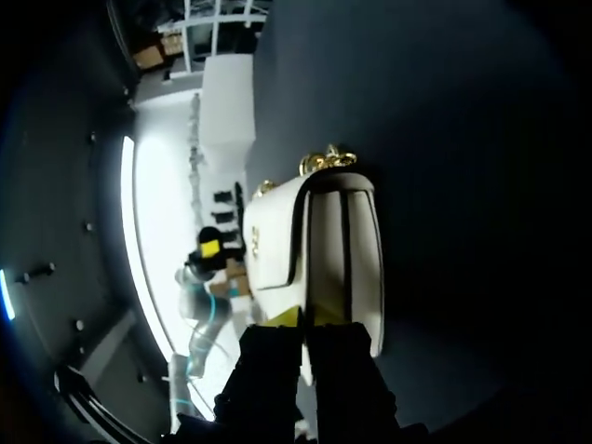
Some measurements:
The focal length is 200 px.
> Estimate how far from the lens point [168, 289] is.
245.0 centimeters.
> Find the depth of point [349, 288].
It's about 11.3 centimeters away.
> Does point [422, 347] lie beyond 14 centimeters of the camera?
No.
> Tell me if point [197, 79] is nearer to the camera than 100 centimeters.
No.
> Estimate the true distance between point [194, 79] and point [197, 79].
It's about 7.0 centimeters.
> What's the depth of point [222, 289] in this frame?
The depth is 242.4 centimeters.
